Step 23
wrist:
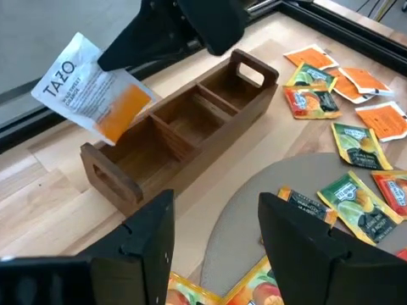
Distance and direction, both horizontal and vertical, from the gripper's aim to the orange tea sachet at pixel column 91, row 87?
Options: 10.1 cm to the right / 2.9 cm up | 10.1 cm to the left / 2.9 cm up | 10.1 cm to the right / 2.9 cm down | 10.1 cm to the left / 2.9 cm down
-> 10.1 cm to the left / 2.9 cm up
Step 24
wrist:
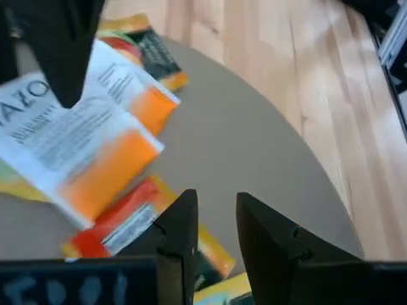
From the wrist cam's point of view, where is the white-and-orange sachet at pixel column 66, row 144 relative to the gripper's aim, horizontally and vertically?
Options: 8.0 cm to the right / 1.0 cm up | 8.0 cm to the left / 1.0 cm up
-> 8.0 cm to the left / 1.0 cm up
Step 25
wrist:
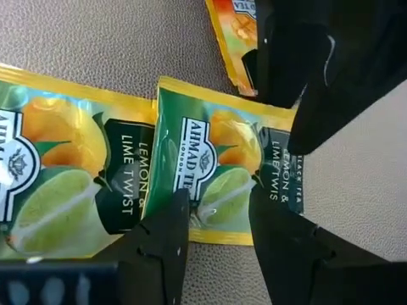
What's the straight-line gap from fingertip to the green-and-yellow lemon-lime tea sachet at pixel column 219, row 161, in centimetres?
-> 1.7 cm
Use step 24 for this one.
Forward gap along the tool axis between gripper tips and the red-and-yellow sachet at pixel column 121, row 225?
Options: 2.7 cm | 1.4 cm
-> 2.7 cm
